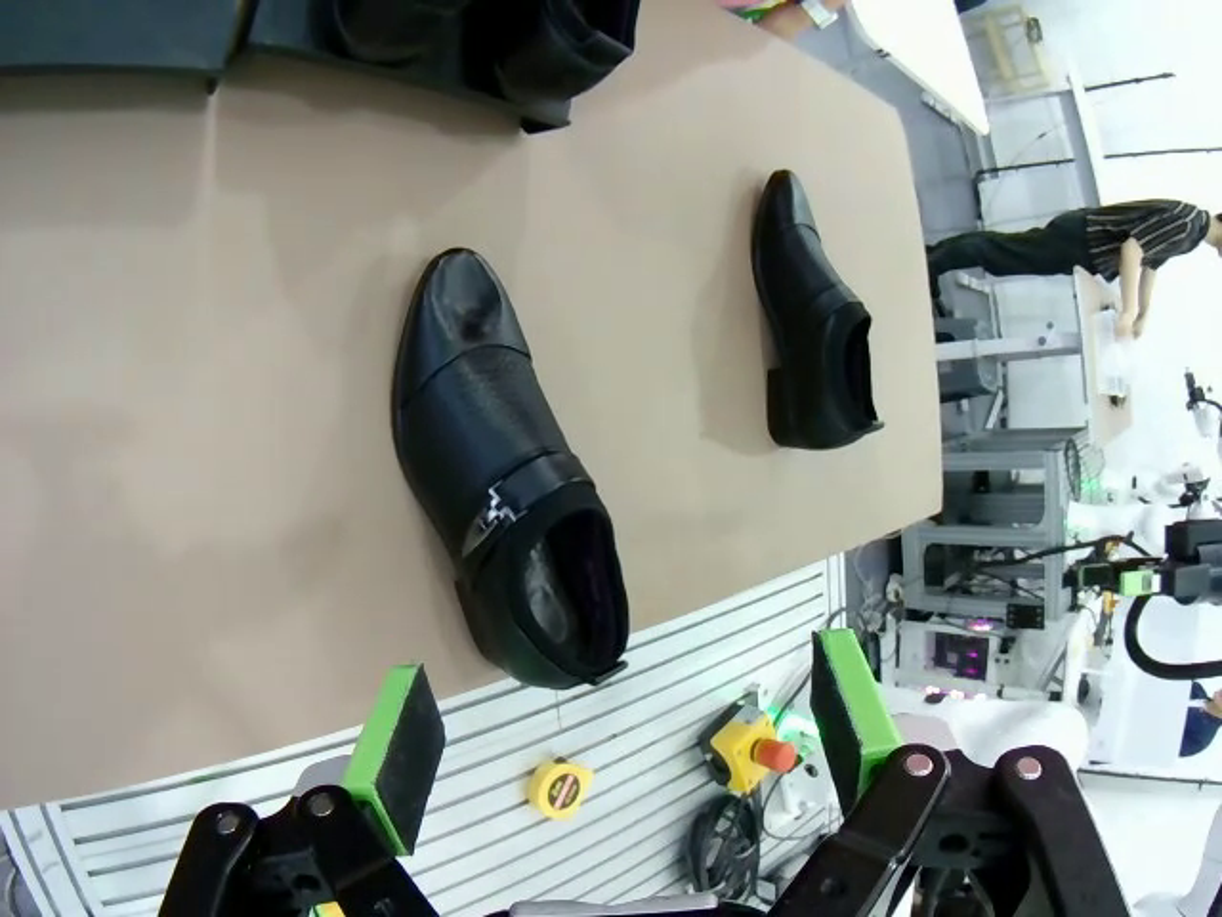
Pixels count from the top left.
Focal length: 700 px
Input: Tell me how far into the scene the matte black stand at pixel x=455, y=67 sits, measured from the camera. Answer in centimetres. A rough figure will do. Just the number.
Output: 36
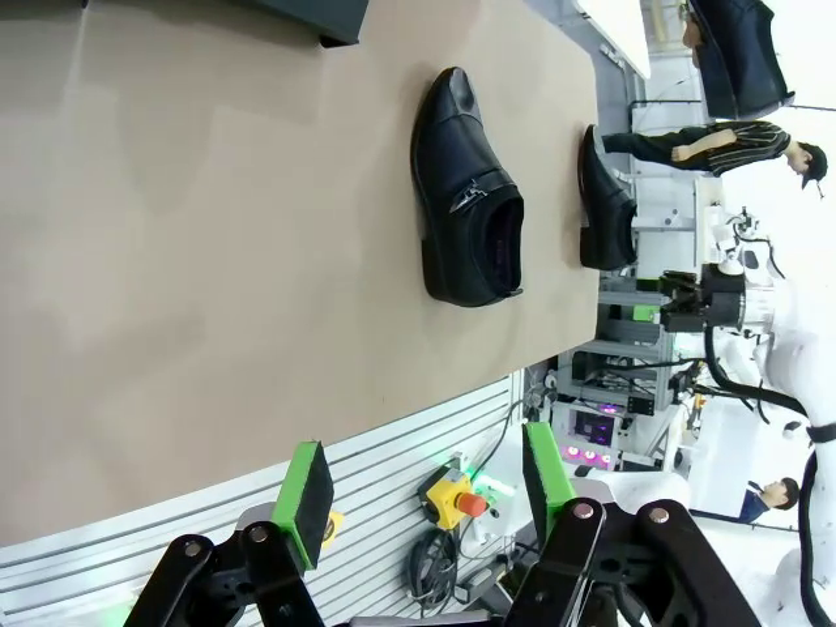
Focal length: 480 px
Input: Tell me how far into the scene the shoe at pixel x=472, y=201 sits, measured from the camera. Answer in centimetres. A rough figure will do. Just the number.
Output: 47
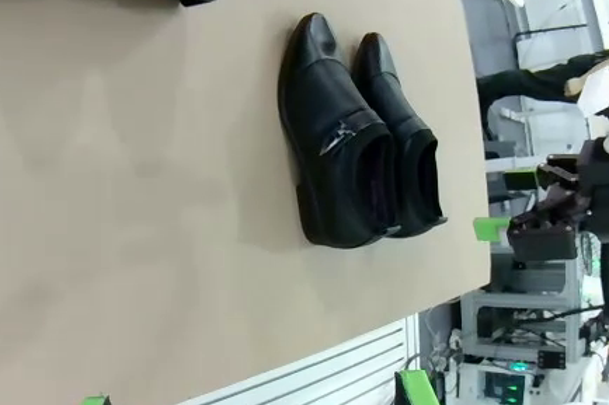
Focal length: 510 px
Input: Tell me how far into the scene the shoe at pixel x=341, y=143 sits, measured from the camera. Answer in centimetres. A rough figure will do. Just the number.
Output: 51
